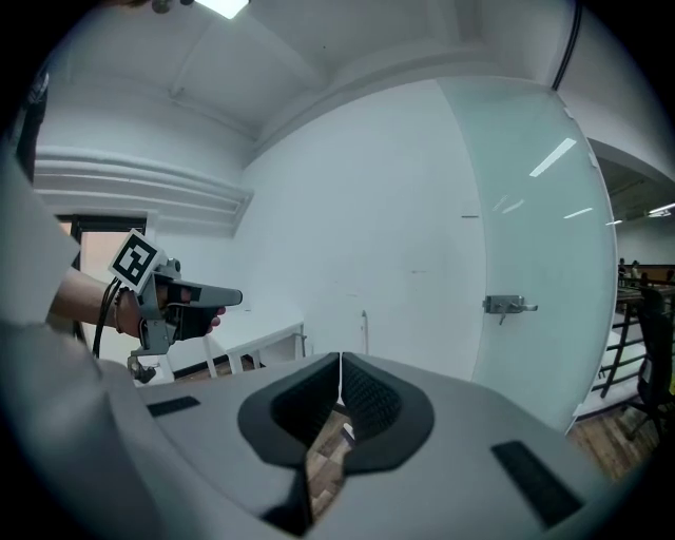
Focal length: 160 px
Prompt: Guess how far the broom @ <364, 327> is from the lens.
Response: 960 mm

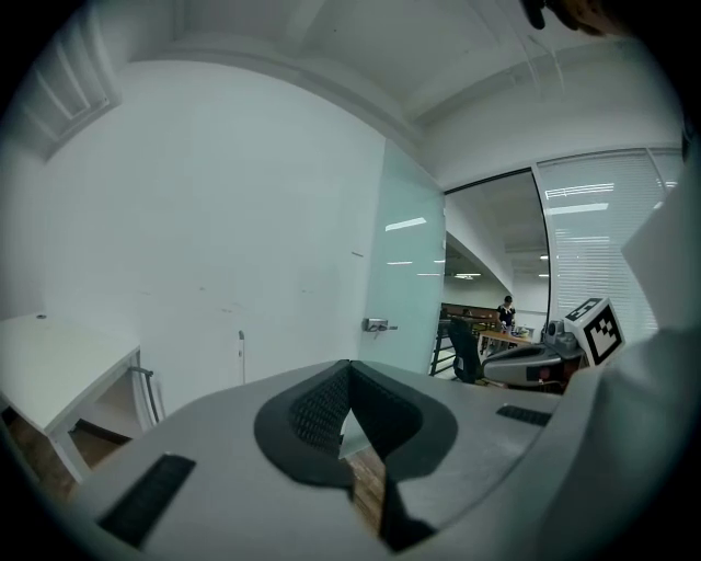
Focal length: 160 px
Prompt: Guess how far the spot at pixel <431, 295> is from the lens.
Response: 1347 mm

